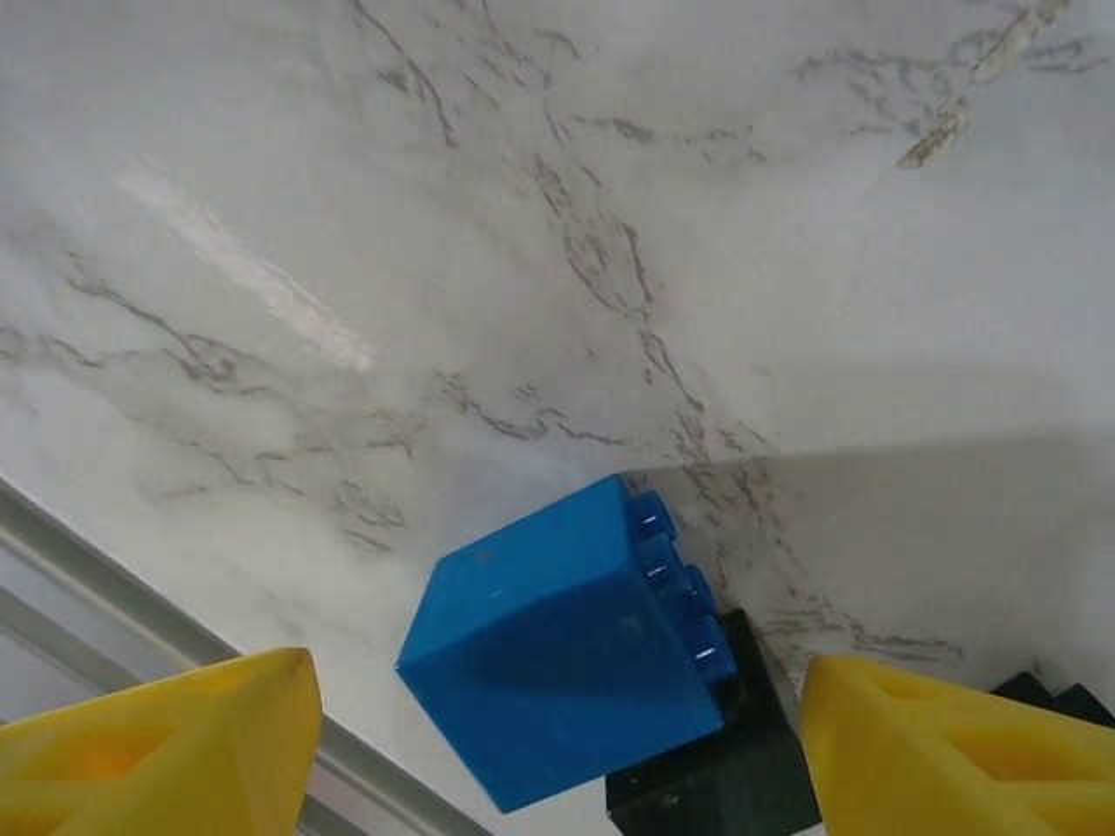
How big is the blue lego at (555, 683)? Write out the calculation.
Actual span ≈ 4.2 cm
Edge pixels: (490, 535), (596, 777)
Span in pixels = √((596 − 490)² + (777 − 535)²) = 264 px
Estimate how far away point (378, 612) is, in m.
0.13
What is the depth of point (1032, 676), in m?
0.13
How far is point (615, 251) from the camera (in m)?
0.11
